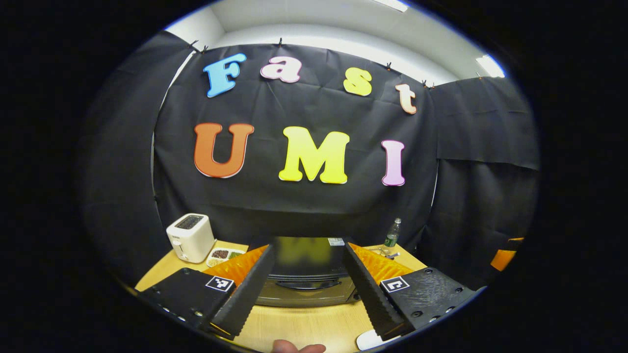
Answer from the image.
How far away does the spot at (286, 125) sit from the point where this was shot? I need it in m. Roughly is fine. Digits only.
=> 0.67
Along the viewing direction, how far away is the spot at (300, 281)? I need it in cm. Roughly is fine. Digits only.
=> 25
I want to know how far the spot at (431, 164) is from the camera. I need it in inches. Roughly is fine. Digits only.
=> 30
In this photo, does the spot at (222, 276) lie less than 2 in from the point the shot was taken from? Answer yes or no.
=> No.
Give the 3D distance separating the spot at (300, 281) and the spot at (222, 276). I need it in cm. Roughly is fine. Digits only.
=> 24
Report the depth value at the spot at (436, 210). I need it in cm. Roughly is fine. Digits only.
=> 74
